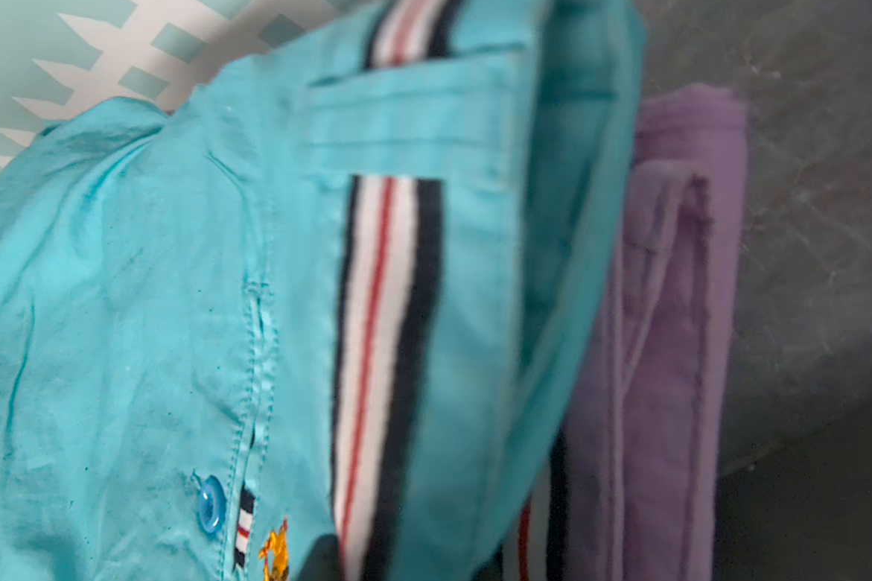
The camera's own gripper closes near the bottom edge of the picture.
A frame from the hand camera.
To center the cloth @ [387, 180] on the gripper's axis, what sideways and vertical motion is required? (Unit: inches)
left: 0.1 inches / up: 2.6 inches

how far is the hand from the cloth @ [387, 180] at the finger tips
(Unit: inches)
2.7 inches

